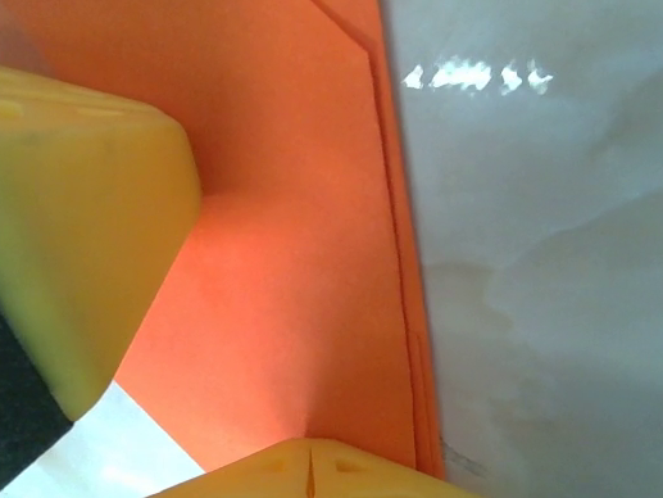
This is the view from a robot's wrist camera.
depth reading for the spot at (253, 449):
97 millimetres.
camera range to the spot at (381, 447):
81 millimetres.
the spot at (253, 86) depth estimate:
71 millimetres.
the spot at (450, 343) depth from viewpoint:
70 millimetres.
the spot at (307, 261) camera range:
76 millimetres.
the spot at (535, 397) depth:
67 millimetres.
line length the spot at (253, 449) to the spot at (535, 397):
56 millimetres.
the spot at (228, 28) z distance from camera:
70 millimetres.
